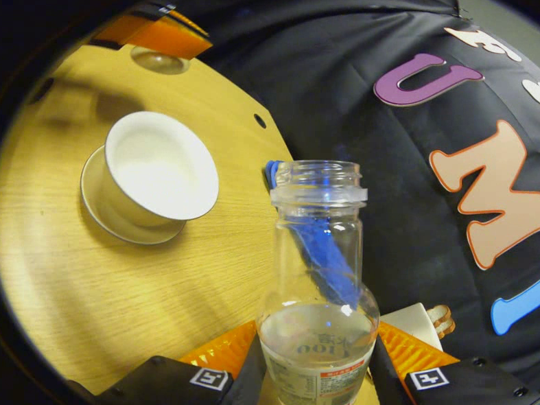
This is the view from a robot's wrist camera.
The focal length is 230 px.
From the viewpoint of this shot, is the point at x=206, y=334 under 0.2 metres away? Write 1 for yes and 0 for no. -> 1
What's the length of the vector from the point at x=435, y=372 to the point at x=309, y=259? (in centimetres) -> 8 centimetres
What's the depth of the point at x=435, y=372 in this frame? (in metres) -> 0.04 metres
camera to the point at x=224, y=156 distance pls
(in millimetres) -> 357 millimetres
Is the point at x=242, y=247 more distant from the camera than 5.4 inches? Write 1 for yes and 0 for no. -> 1
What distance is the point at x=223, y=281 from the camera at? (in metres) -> 0.20 metres
